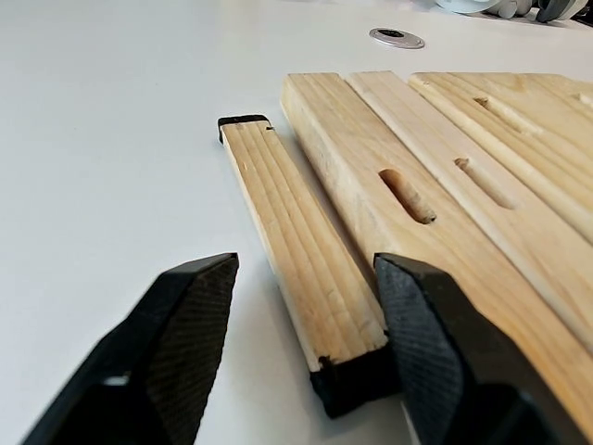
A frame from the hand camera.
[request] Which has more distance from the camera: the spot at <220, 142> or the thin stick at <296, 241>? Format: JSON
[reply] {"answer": "spot at <220, 142>"}
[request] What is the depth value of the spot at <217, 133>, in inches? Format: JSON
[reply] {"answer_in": 6}
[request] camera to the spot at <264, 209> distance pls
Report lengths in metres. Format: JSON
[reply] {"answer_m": 0.11}
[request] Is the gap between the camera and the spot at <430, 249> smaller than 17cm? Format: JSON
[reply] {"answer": true}
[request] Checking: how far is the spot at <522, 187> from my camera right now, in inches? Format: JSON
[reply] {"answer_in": 4}
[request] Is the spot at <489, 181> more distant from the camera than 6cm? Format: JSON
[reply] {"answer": true}
